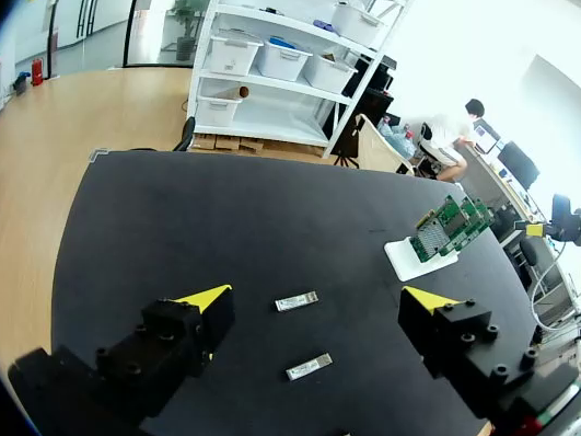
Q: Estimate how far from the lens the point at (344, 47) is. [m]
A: Approximately 1.500 m.
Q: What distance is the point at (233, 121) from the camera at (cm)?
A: Approximately 152.9 cm.
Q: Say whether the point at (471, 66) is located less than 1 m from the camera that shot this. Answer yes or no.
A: No.
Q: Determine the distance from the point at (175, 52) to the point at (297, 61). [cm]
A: Approximately 237.1 cm.
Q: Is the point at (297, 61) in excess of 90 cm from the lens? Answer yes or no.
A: Yes.
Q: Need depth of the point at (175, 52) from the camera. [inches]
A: Approximately 89.1 in.
